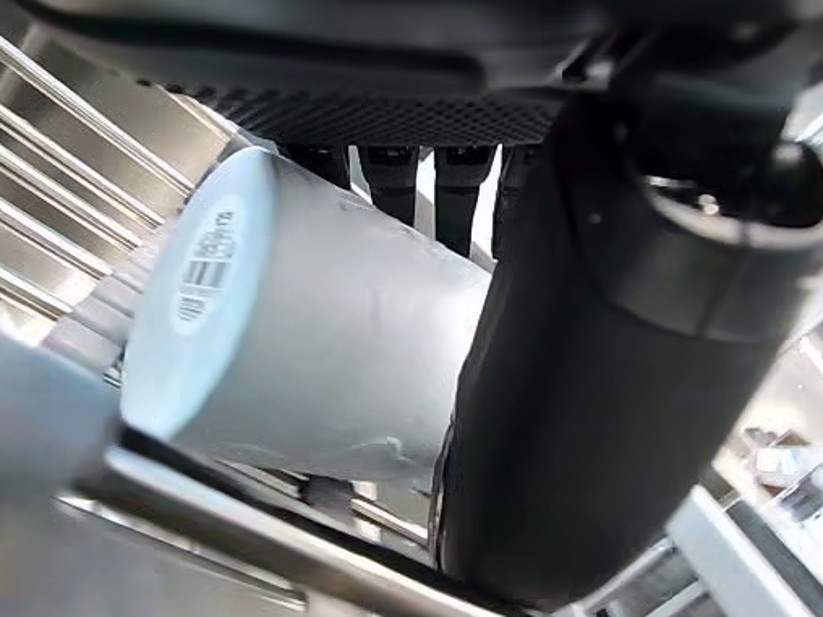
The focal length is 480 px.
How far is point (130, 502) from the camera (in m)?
0.073
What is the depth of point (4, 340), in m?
0.105
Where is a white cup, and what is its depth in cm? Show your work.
Location: (316, 344)
Edges: (256, 464), (353, 196)
Apparent size = sqrt((353 - 256)^2 + (464 - 196)^2) = 285 px
Actual size: about 5.3 cm
Distance from the camera = focal length * actual size / apparent size = 480 * 5.3 / 285 = 8.9 cm
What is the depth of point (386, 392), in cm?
8.8
